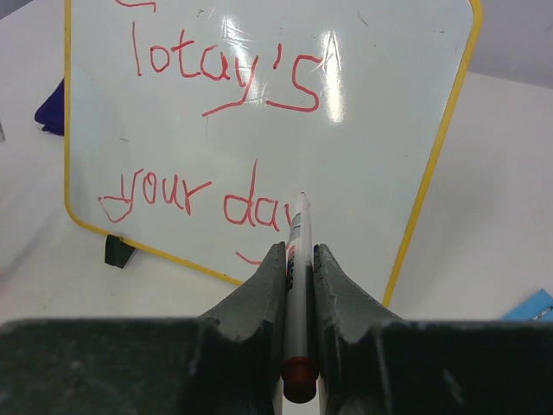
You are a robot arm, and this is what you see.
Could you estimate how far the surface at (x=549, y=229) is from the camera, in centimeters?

About 40.3 cm

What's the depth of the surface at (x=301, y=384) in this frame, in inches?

About 3.3 in

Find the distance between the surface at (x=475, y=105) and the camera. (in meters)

About 0.536 m

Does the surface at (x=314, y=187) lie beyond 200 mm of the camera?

Yes

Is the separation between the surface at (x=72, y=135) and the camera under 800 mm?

Yes

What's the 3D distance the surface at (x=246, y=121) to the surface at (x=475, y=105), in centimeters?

About 39.8 cm

